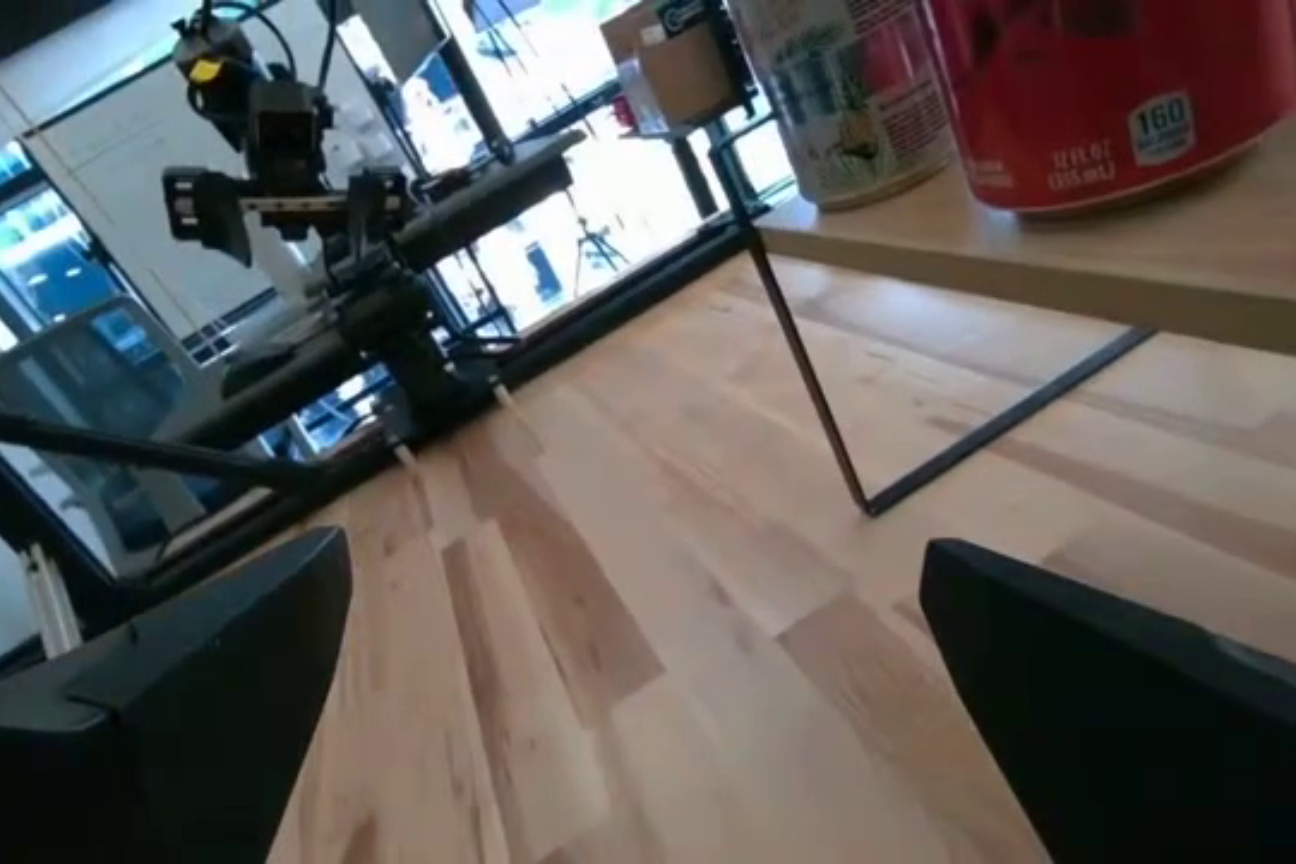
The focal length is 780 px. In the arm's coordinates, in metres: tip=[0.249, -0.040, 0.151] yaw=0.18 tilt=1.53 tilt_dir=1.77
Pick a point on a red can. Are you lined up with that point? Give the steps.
Red can: at (1112, 94)
Where the gripper would land if it went straight down: below the image
Error right in the image: about 0.118 m
Error up in the image: about 0.083 m
Image right, in the arm's axes = (cos(yaw), sin(yaw)) = (cos(0.18), sin(0.18)) = (0.984, 0.179)
Image up, in the arm's axes = (-sin(yaw), cos(yaw)) = (-0.179, 0.984)
Move = error right * image right + error up * image up = 0.118 * (0.984, 0.179) + 0.083 * (-0.179, 0.984) = (0.101, 0.103) m
New position = tip + move = (0.249, -0.040) + (0.101, 0.103) = (0.350, 0.063) m
Length of the move = sqrt(0.101^2 + 0.103^2) = 0.144 m
Lined up (within 0.02 m)? 0.144 >= 0.02, so no
